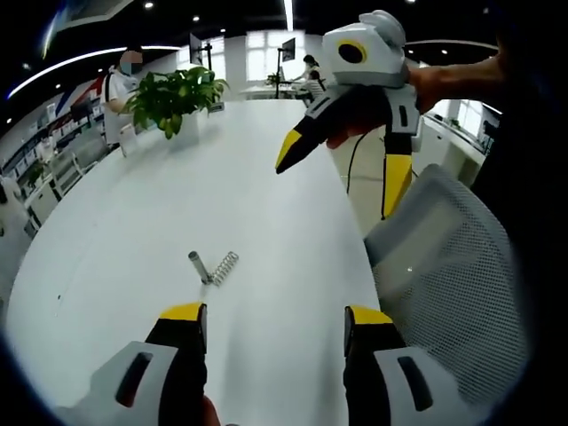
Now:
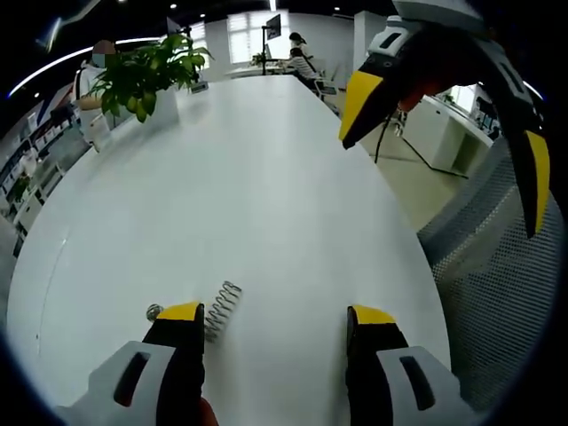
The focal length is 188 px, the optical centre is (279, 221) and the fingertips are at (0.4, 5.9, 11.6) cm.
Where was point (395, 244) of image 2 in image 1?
[346, 252]
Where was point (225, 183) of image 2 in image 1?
[238, 198]
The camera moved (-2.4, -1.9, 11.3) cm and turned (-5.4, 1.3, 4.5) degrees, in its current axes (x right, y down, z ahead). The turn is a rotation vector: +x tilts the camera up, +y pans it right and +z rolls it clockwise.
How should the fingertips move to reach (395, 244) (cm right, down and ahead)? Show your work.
In image 1: (346, 252)
Lens distortion: too large to triangulate
Estimated depth ≈ 16.7 cm
Right of the camera ≈ 12.0 cm
Down from the camera ≈ 2.4 cm
From the fingertips = (right, down, depth) - fingertips = (12.0, 2.4, 16.7) - (0.4, 5.9, 11.6) = (11.6, -3.5, 5.1) cm
Is that point where the fingertips would close? no
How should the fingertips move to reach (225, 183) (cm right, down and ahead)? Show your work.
In image 1: (238, 198)
Lens distortion: small
Without the rotation = (238, 198) rotated by (5.4, -1.3, -4.5) degrees = (230, 183)
Disparity in x = 230 - 225 = 5 px, too small to triangulate
Estimated depth ≈ 23.6 cm
Right of the camera ≈ -7.0 cm
Down from the camera ≈ -5.0 cm
From the fingertips = (right, down, depth) - fingertips = (-7.0, -5.0, 23.6) - (0.4, 5.9, 11.6) = (-7.4, -10.9, 12.0) cm
Is that point where the fingertips would close? no
